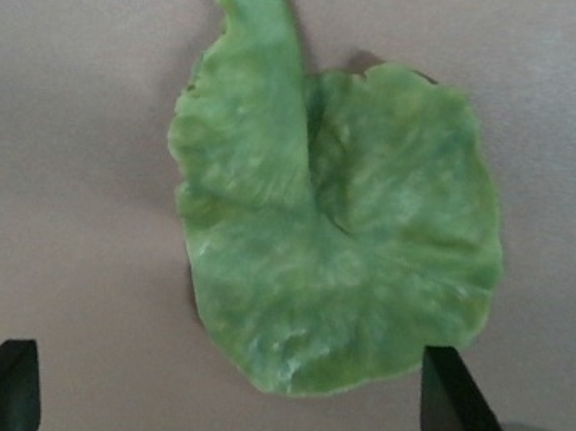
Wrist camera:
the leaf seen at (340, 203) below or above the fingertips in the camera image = above
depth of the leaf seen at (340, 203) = 0.21 m
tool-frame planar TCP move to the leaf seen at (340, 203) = right by 0.03 m, then up by 0.03 m
